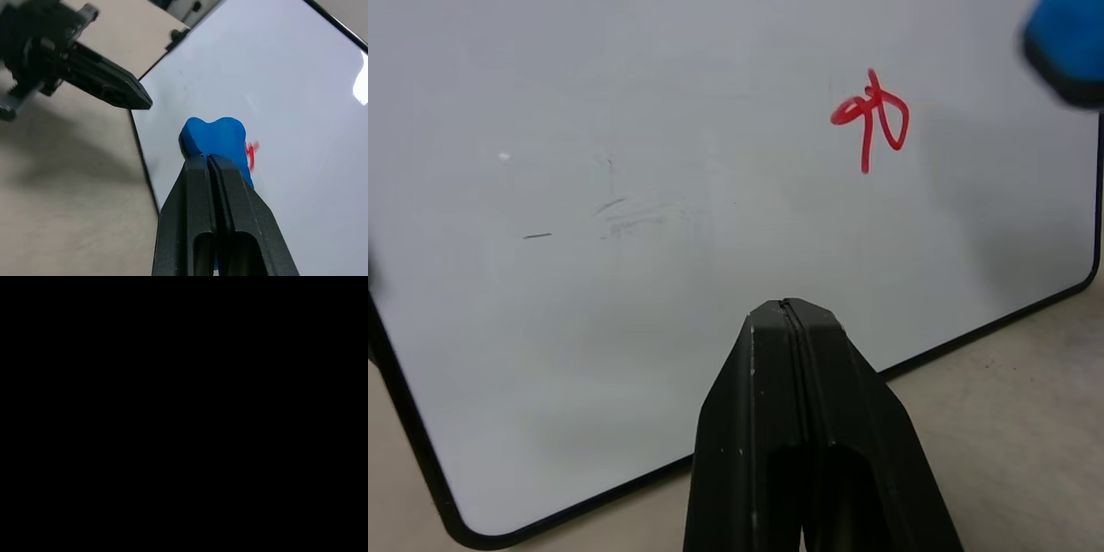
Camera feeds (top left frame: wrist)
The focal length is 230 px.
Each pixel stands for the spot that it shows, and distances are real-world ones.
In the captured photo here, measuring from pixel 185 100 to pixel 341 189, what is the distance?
0.506 ft

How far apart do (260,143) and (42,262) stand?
0.567 feet

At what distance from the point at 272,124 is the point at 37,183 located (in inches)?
7.38

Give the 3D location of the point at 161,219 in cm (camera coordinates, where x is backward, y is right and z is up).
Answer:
(-6.5, -0.6, -2.4)

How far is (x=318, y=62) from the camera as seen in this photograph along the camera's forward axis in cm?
16.7

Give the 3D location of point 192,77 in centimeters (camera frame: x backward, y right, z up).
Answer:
(-24.1, 1.2, 6.4)

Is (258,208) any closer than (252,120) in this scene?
Yes

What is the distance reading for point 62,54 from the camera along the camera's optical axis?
15.0 cm

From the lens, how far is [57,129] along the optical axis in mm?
214

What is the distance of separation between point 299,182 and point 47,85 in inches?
7.75

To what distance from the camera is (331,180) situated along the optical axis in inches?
5.70

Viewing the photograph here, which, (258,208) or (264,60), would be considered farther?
(264,60)

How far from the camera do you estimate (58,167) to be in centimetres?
19.2

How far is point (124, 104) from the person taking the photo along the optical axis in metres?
0.19

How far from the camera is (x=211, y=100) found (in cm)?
21.8

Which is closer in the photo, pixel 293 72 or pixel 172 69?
pixel 293 72

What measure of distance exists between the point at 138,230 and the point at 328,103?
0.602ft

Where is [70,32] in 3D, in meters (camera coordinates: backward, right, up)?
(-0.148, -0.073, 0.070)

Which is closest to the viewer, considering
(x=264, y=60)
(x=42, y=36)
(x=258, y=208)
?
(x=258, y=208)

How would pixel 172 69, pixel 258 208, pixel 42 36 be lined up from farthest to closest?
pixel 172 69 > pixel 42 36 > pixel 258 208

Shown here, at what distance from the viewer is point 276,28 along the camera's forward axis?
195 millimetres

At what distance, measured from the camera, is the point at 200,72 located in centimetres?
23.5

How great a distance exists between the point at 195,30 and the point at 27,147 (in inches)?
8.15
